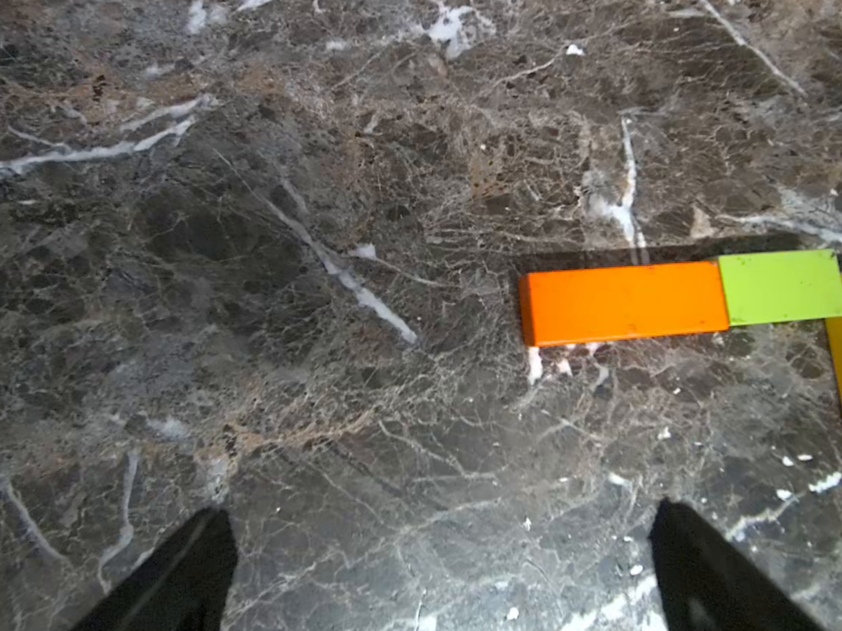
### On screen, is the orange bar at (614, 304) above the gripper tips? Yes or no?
yes

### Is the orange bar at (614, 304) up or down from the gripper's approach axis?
down

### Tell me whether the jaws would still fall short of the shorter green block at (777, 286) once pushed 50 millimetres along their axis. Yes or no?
yes

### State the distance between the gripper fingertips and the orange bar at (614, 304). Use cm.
13.9 centimetres

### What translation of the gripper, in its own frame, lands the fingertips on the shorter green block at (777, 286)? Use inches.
right 6.1 inches, down 0.9 inches, forward 5.0 inches

